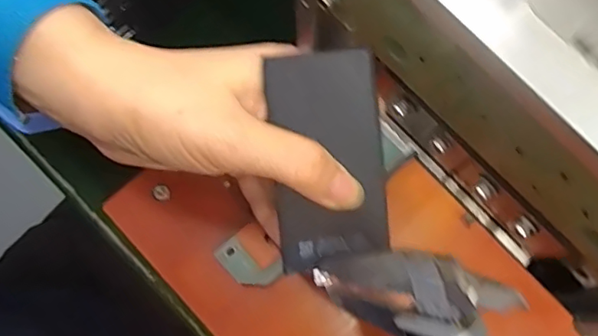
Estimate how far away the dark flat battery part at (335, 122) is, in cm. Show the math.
Edge pixels: (316, 51), (337, 256)
Physical span: about 8.1 cm
Span in the image = sqrt((337 - 316)^2 + (256 - 51)^2) = 206 px
Focal length: about 550 px
Depth = focal length * physical span / span in the image = 550 * 8.1 / 206 = 21.6 cm
